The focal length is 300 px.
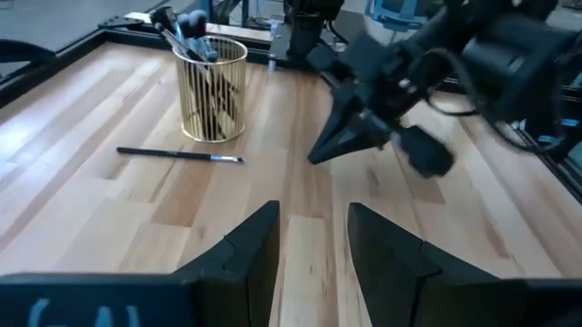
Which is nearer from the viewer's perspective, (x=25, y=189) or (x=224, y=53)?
(x=25, y=189)

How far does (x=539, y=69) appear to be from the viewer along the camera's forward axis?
207 mm

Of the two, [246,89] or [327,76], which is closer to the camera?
[327,76]

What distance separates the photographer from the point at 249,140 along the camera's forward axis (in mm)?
377

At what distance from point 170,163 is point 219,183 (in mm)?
63

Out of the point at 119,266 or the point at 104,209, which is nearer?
the point at 119,266

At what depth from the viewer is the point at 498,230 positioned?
12.38 inches

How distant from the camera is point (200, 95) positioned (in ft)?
1.081

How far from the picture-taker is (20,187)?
27.6 centimetres

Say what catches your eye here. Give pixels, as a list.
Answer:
- gold wire cup (211, 91)

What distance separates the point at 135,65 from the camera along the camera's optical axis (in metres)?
0.488

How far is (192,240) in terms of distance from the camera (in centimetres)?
25.9

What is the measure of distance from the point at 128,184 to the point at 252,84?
269 millimetres

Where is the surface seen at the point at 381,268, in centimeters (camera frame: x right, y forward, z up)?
(2.4, 7.8, -2.7)

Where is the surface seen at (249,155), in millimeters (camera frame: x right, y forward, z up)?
(-52, 354, 12)

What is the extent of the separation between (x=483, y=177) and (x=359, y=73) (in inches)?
9.57

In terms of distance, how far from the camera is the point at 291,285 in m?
0.240

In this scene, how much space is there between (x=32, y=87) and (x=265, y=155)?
0.338 m
